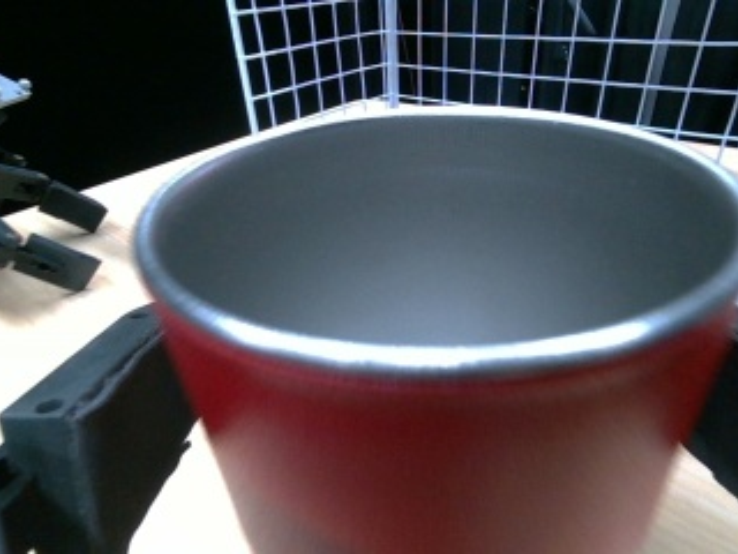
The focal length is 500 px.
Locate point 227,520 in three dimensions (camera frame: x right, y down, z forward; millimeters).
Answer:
(-49, 83, 172)

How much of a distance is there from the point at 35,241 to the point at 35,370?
0.271 ft

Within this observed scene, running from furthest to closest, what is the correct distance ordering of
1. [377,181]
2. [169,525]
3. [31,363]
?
1. [31,363]
2. [169,525]
3. [377,181]

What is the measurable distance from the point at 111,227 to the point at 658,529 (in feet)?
1.296

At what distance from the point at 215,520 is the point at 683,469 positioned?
6.55 inches

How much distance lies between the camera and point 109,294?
306mm

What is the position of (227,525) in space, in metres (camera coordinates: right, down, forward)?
(-0.048, 0.084, 0.171)

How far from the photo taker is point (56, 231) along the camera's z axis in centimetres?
39.1

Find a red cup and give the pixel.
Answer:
[448,382]

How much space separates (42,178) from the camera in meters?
0.349

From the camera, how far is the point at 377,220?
108 millimetres

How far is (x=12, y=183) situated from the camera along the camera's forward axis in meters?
0.333

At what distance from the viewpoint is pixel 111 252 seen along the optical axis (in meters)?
0.355

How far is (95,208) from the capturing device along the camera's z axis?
0.383 metres

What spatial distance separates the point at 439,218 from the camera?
4.34 inches

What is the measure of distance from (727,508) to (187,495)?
18.6cm

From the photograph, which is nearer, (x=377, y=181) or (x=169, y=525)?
(x=377, y=181)
